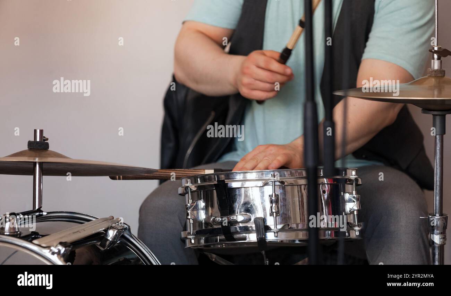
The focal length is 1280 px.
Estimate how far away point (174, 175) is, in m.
2.54
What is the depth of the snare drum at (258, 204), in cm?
233.4
